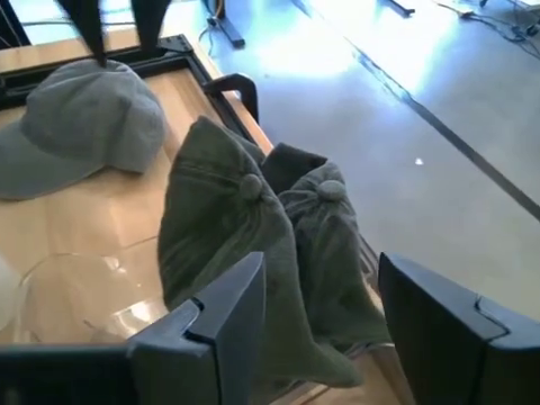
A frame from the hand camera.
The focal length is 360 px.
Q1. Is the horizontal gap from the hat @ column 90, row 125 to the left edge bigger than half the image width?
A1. no

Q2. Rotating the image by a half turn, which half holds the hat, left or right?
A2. right

